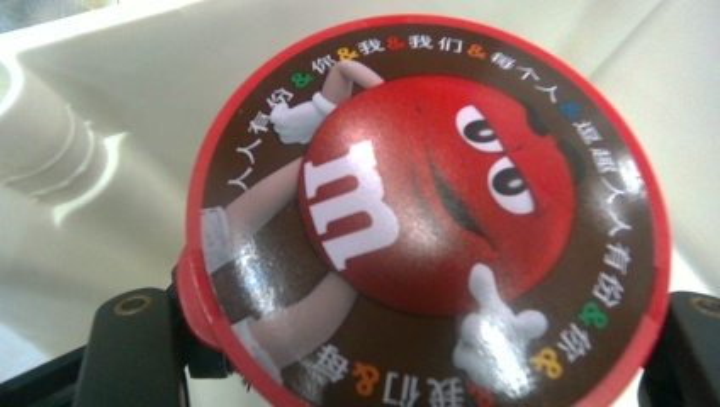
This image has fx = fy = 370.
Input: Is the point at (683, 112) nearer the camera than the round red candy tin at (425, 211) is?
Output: No
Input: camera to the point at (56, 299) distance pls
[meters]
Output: Estimated at 0.078 meters.
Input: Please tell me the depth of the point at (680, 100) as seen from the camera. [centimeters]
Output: I'd say 12.0 centimeters.
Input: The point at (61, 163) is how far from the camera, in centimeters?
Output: Roughly 6.8 centimeters.
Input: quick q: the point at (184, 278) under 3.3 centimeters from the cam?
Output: No
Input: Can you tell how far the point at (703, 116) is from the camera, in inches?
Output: The depth is 4.6 inches.
